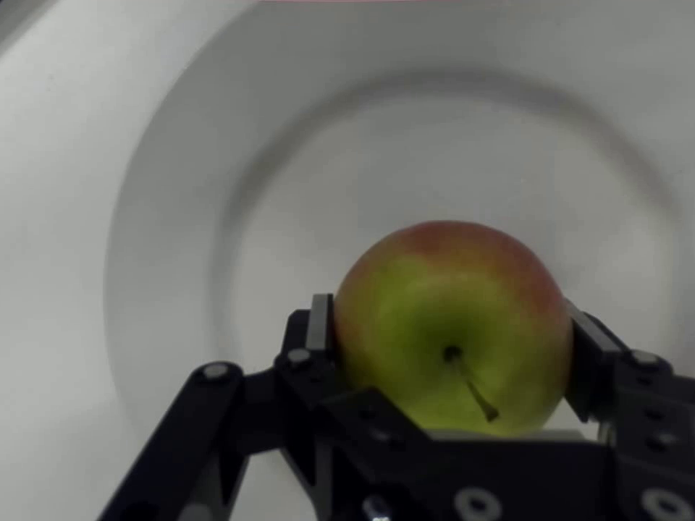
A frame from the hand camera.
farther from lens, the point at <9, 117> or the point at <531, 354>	The point at <9, 117>.
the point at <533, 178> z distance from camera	18 centimeters.
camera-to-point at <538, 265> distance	14 centimeters.
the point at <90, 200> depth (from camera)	23 centimeters.
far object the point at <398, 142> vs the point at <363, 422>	The point at <398, 142>.
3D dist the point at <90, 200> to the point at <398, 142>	15 centimeters.
